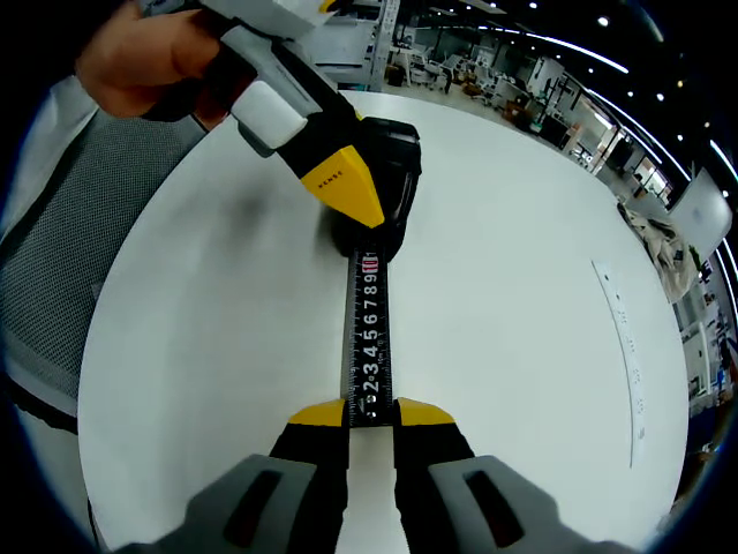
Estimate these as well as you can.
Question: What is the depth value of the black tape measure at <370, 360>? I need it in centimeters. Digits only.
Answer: 12.4

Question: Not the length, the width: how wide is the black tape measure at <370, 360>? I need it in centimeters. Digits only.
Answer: 2.1

